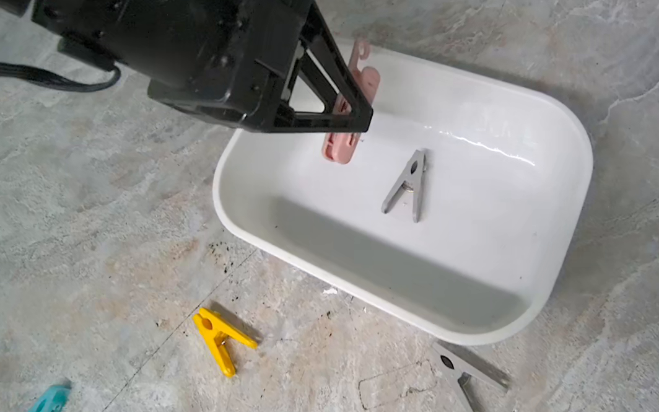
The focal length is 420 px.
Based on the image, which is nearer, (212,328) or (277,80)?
(277,80)

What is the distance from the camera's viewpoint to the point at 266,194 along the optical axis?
1.205ft

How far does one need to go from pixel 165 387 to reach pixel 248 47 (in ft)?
0.86

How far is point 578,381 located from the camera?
0.25 meters

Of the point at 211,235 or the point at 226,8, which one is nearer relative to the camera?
the point at 226,8

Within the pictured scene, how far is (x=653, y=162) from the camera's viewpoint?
0.28 metres

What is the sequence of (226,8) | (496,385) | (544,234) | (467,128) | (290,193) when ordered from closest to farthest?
(226,8) → (496,385) → (544,234) → (467,128) → (290,193)

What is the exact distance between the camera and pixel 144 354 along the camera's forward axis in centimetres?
35.7

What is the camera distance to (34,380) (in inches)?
14.94

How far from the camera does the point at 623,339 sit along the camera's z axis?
0.25 meters

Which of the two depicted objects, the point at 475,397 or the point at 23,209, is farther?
the point at 23,209

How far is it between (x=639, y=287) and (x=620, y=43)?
20.2 cm

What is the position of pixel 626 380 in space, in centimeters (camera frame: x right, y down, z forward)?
(19.2, 10.6, 23.9)

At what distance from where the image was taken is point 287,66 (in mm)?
195

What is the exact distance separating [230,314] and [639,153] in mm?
341

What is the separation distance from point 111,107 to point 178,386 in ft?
0.93

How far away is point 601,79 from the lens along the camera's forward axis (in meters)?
0.32

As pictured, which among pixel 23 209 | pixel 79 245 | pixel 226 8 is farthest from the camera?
pixel 23 209

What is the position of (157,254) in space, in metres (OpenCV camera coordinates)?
(-0.144, 0.039, 0.390)

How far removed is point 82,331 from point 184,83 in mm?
273

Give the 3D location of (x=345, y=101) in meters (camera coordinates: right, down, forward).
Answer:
(0.011, -0.057, 0.247)

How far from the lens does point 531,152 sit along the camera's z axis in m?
0.30

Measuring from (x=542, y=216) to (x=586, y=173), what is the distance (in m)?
0.06
